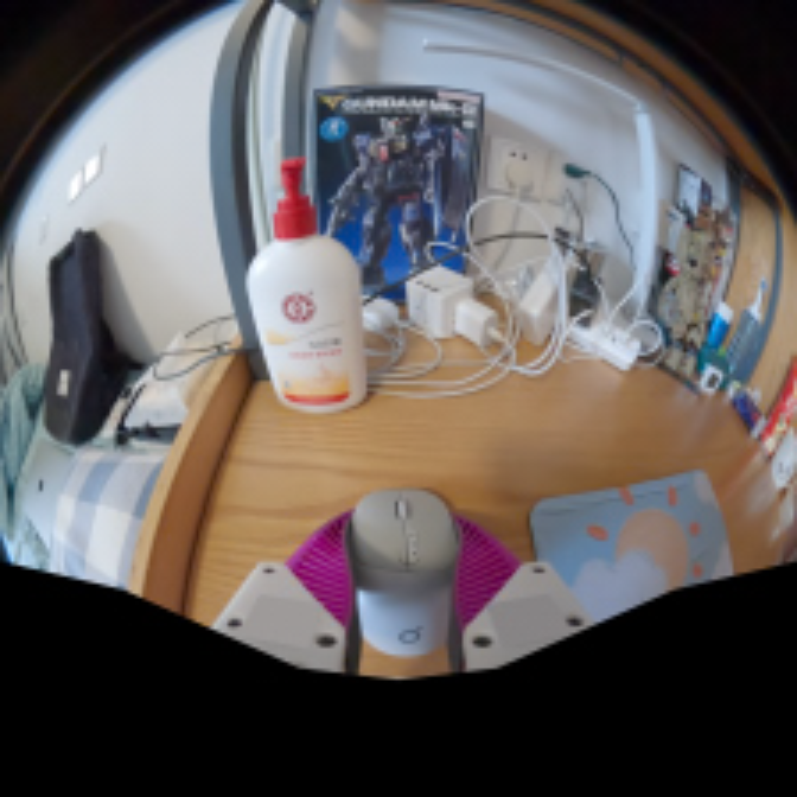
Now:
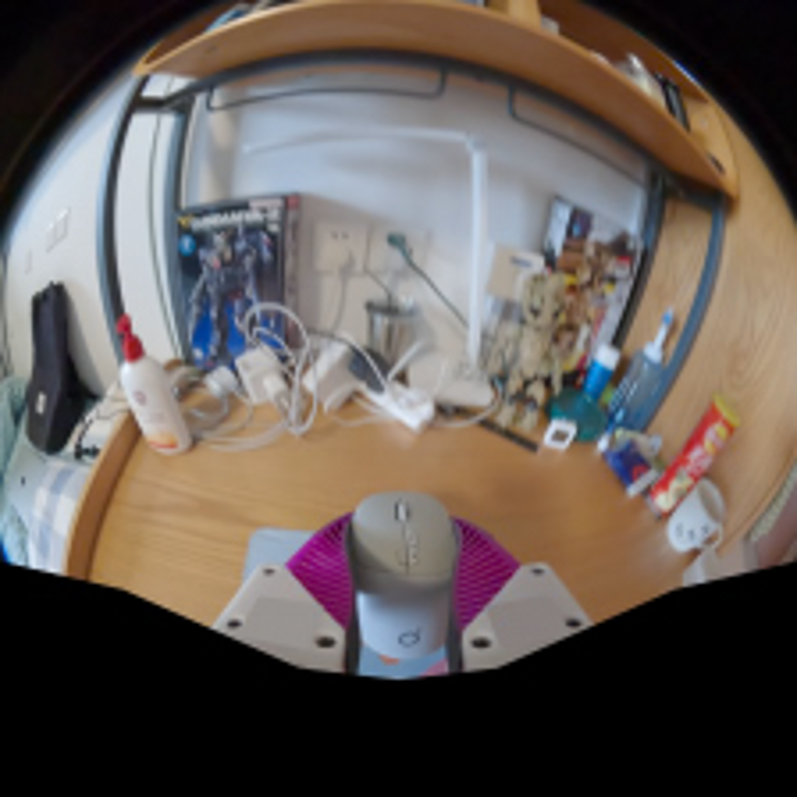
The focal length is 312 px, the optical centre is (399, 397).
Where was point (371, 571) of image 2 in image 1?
moved
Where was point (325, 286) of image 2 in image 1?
[499, 207]
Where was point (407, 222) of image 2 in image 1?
[578, 157]
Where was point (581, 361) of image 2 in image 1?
[704, 314]
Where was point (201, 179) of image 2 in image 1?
[332, 76]
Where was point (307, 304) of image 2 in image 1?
[476, 225]
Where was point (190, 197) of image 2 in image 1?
[315, 93]
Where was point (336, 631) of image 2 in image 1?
on the gripper
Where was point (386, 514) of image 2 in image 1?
moved
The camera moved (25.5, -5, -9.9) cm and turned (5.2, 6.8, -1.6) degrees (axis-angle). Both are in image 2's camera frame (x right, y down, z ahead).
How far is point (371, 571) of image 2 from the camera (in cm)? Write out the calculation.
Same point in image 1: it moved, so can't triangulate
Depth by eye: about 11.3 cm
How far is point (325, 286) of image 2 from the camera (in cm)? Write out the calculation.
Same point in image 1: (499, 207)
Lens distortion: too large to triangulate
Depth by eye: about 55.1 cm
